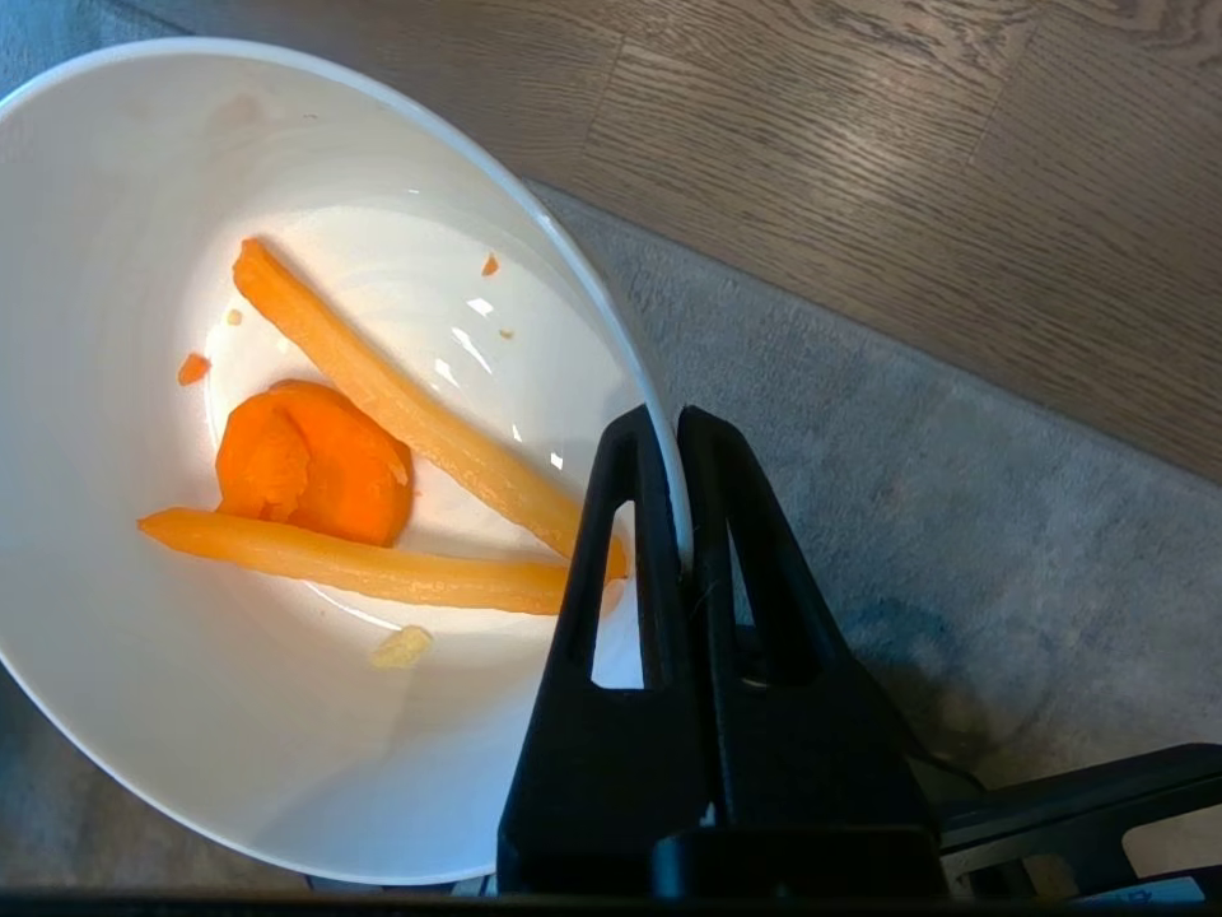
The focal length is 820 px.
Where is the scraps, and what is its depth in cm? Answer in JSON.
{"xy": [311, 464], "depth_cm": 14.6}
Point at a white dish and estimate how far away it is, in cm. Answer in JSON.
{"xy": [70, 575], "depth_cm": 13.8}
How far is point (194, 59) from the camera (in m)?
0.097
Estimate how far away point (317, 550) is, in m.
0.145
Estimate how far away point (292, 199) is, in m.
0.134
